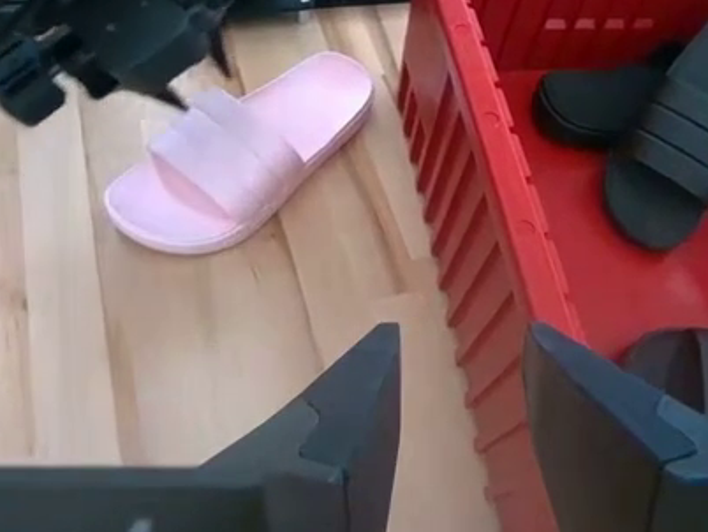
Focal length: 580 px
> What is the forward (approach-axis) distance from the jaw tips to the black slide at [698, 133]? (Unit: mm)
Roughly 368 millimeters ahead of the tips.
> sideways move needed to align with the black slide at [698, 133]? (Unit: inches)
Just about 8.5 inches right.
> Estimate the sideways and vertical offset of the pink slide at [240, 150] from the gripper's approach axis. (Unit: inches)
You'd move 5.7 inches left and 1.2 inches down.
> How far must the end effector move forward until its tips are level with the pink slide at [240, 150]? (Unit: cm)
The pink slide at [240, 150]: 33.4 centimeters.
